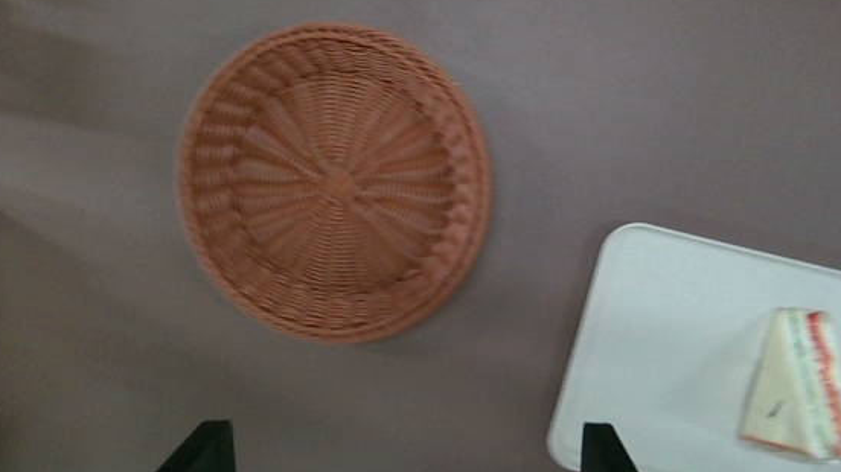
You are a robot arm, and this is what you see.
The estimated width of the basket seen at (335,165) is 290 millimeters.
